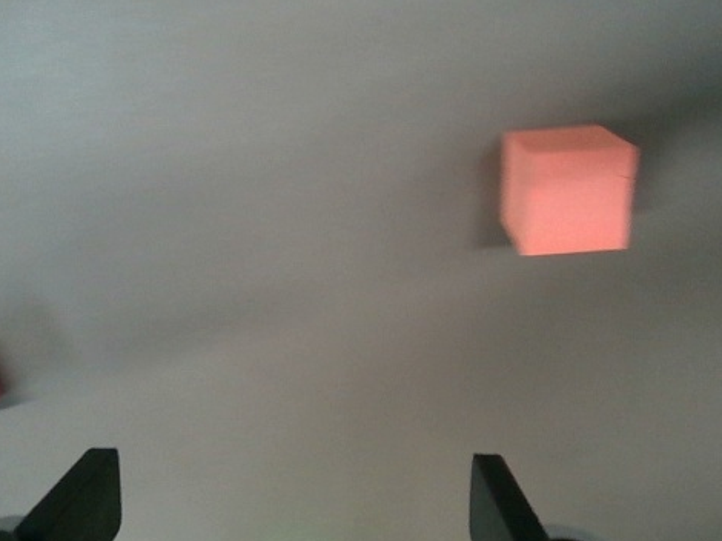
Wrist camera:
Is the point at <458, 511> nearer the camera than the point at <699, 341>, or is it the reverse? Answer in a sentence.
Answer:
Of the point at <458, 511> and the point at <699, 341>, the shallower in depth is the point at <699, 341>.
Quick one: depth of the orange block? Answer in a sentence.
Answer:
The orange block appears at a camera distance of 34.4 centimetres.
